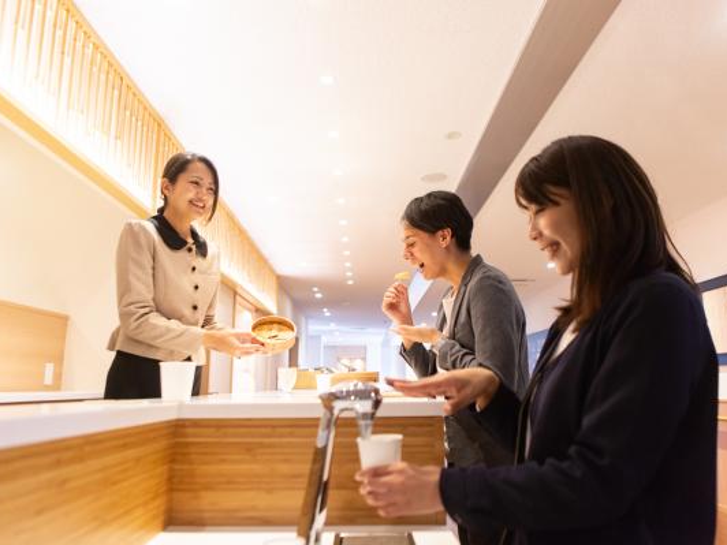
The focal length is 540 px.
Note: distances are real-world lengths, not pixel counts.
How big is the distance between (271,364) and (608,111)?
9051 mm

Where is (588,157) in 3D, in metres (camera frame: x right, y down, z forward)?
(0.34, -0.17, 0.80)

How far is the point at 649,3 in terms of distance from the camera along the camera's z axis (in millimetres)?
2898

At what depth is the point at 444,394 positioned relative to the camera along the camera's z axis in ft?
3.27

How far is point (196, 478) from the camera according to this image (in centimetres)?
115

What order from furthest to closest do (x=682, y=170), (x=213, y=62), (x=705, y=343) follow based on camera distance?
(x=682, y=170) > (x=213, y=62) > (x=705, y=343)

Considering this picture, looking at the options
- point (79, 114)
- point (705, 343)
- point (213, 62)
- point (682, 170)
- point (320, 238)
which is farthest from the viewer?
point (320, 238)

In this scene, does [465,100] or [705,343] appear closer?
[705,343]

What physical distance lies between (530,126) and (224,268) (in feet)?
12.6

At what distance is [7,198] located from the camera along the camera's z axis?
403 cm

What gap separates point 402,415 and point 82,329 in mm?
3902

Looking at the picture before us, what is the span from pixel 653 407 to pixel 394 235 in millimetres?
7627

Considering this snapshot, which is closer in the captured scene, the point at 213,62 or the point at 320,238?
the point at 213,62

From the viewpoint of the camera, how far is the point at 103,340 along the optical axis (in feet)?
14.4

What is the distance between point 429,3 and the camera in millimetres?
3128

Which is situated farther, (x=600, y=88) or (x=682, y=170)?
(x=682, y=170)

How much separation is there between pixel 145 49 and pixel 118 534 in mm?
3429

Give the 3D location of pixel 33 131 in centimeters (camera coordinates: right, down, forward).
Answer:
(-166, -71, 275)

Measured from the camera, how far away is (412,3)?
3129 mm

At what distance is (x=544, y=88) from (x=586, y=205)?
12.4ft

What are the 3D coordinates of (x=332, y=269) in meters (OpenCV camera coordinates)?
(-0.61, -0.05, 10.78)

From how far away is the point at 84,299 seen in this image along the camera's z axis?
434 cm

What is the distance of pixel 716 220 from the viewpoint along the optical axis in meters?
5.89
